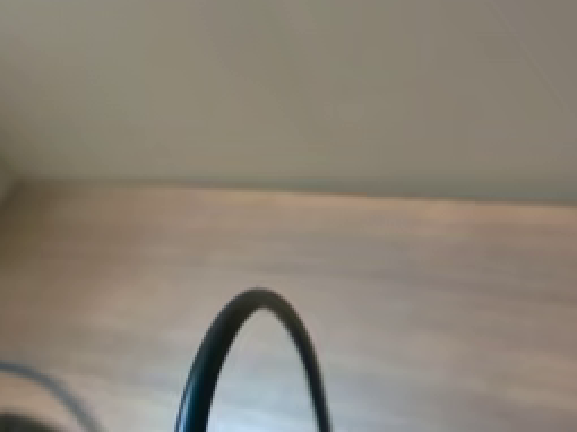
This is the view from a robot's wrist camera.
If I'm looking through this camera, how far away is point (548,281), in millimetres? Roughly 580 millimetres from the viewpoint.
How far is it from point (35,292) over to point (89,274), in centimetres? My estimate is 7.8 centimetres.
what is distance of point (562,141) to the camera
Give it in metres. About 0.591 metres.
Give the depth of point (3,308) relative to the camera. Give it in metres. It's roughly 0.837 metres from the lens.
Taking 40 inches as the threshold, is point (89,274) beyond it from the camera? no
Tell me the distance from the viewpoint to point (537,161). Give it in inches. Around 24.2 inches.
